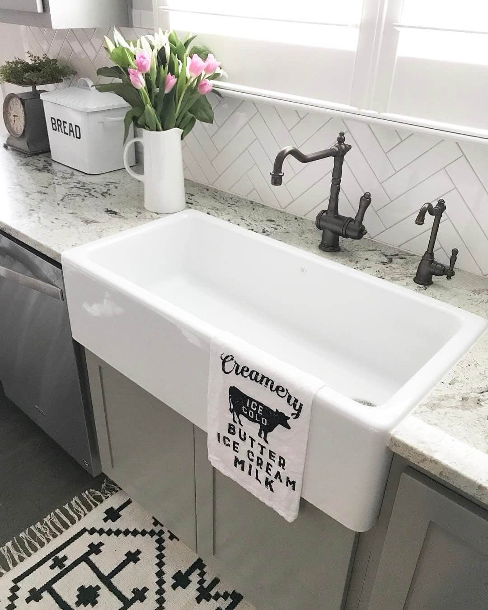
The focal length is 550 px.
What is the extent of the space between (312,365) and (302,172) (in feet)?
2.02

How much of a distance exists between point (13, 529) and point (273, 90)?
156cm

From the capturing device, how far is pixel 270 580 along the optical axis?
130 cm

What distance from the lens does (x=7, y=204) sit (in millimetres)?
1679

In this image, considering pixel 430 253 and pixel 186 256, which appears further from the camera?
pixel 186 256

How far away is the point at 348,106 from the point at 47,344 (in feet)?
3.62

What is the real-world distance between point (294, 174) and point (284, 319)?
0.46 meters

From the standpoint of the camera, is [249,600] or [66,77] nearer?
[249,600]

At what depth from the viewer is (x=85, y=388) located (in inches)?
64.3

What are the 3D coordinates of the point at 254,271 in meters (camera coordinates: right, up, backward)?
(0.03, 0.10, -1.58)

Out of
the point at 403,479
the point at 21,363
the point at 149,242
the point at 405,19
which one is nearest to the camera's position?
the point at 403,479

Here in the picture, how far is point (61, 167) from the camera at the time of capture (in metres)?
2.03

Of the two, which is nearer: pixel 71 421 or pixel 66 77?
pixel 71 421

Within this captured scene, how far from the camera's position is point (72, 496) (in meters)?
1.86

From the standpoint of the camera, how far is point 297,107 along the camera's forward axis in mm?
1487

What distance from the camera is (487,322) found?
117cm

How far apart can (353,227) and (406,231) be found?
7.0 inches

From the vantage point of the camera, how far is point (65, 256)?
137 cm

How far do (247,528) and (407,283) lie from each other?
70 centimetres

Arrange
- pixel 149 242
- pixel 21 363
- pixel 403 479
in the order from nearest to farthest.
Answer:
pixel 403 479, pixel 149 242, pixel 21 363

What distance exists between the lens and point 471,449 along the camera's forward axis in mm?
840

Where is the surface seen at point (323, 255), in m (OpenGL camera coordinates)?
(0.21, 0.13, -1.47)

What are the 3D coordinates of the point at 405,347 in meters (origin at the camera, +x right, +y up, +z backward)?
(0.38, -0.10, -1.30)
